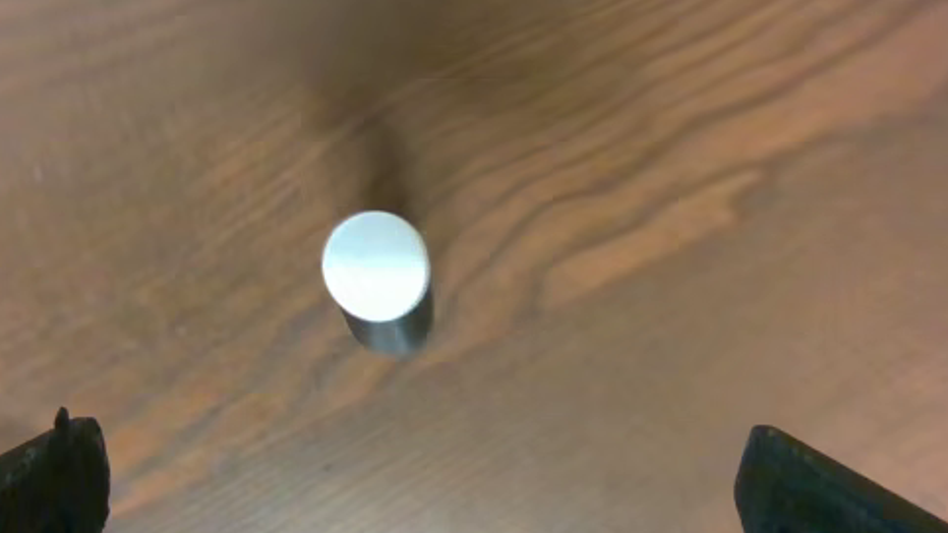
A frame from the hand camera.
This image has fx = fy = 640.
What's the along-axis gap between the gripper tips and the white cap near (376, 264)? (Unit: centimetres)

8.5 centimetres.

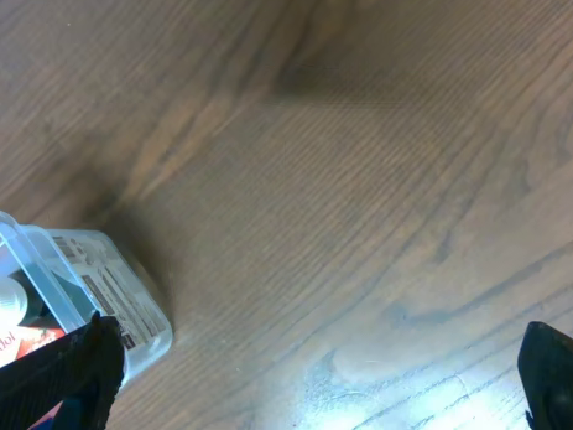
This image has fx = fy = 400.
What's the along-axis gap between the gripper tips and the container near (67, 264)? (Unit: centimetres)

12.6 centimetres.

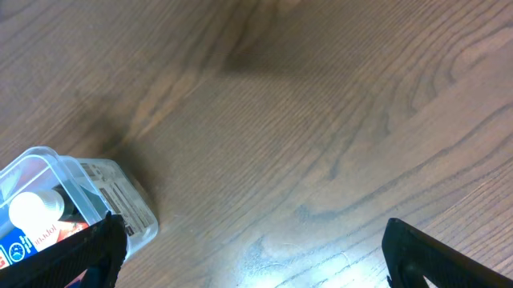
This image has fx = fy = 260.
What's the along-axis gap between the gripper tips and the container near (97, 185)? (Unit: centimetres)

13.2 centimetres.

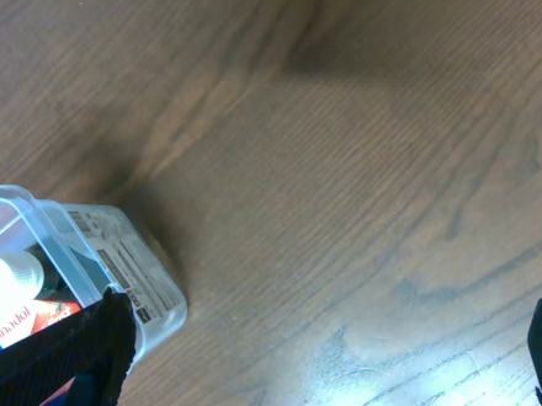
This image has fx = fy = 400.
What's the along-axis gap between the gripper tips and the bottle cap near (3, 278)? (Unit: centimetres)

8.8 centimetres.

